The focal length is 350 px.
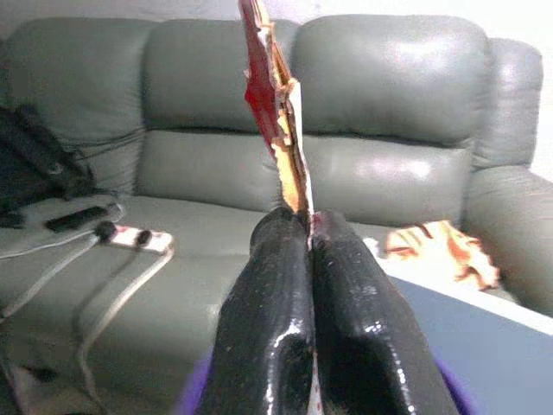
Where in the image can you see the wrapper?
(275, 112)

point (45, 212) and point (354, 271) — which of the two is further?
point (45, 212)

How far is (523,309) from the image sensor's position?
14.93 inches

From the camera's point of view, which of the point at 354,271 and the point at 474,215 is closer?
the point at 354,271

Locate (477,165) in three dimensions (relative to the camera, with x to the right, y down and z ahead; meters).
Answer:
(0.558, -0.099, 0.966)

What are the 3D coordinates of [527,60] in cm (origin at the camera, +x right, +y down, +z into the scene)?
(69.5, -38.7, 96.7)

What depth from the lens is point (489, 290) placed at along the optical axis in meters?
0.716

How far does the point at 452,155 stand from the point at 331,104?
0.363 meters

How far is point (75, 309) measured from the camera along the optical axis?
2.338 feet

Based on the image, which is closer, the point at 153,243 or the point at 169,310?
the point at 169,310

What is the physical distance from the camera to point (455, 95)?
92.3cm

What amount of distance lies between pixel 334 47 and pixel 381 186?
0.405 m

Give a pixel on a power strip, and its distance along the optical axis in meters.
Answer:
[139,239], 0.861 meters

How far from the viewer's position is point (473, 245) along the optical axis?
0.829m

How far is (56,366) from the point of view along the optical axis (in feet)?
2.628

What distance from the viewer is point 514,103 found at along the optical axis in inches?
37.37

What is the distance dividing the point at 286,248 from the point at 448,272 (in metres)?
0.804

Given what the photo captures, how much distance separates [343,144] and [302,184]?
3.165 feet

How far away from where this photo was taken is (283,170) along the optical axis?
0.090 metres
